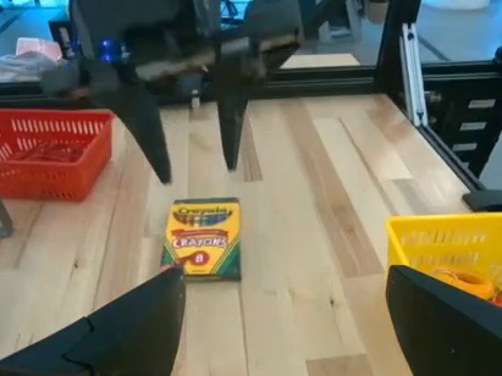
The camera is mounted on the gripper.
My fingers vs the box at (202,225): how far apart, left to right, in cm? Left 6.4 cm
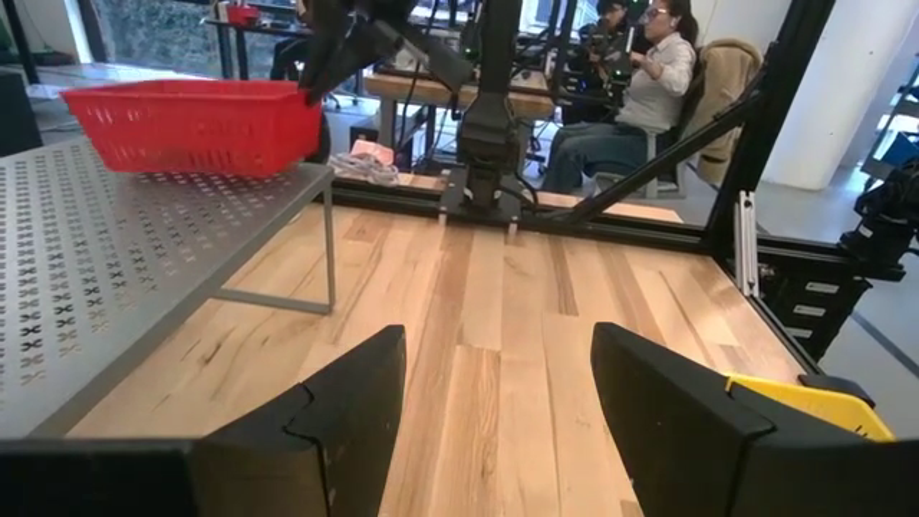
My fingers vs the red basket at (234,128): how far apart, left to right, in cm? Left 16.6 cm
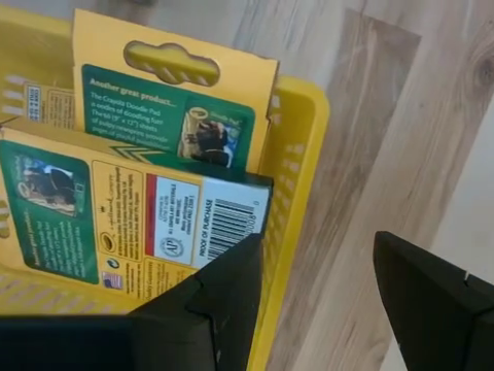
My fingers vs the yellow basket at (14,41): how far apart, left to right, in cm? Left 11.3 cm
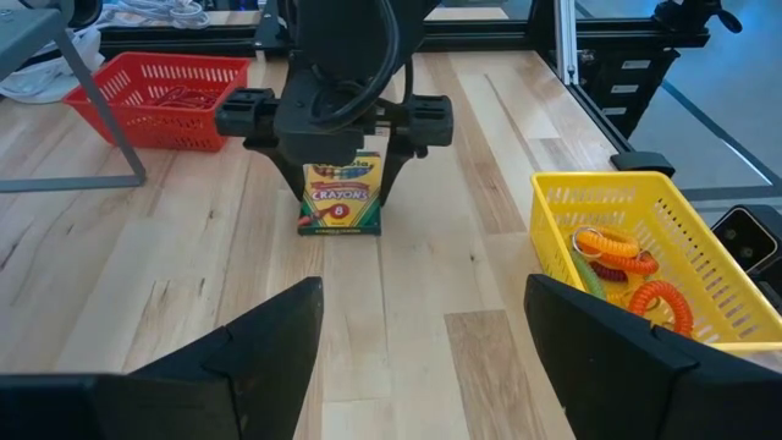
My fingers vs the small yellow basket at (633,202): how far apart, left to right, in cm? Right 18.9 cm
